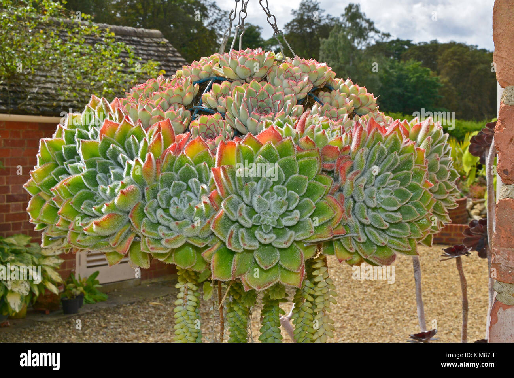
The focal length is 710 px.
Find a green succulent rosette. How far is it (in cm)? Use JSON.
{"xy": [268, 210], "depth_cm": 71.4}
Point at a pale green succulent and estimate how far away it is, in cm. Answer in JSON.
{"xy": [258, 107], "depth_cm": 84.1}
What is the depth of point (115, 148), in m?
0.751
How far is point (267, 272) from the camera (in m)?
0.719
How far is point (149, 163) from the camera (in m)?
0.726
